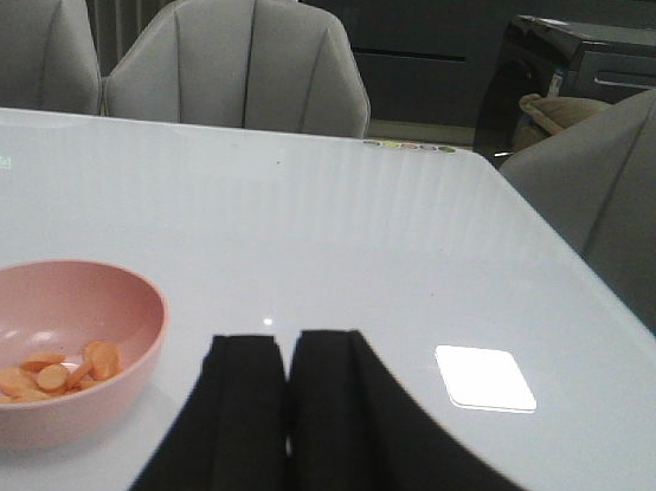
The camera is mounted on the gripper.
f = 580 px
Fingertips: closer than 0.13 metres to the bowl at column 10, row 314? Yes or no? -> no
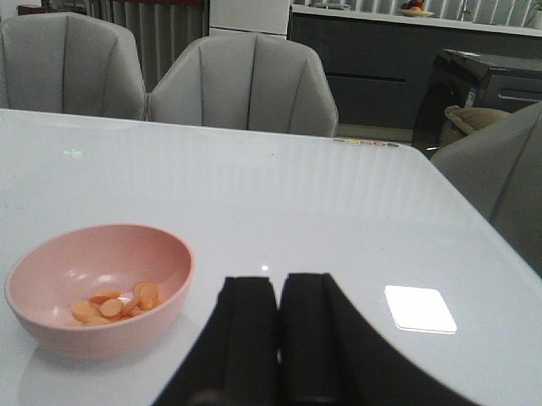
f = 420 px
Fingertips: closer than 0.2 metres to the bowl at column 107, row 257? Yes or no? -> no
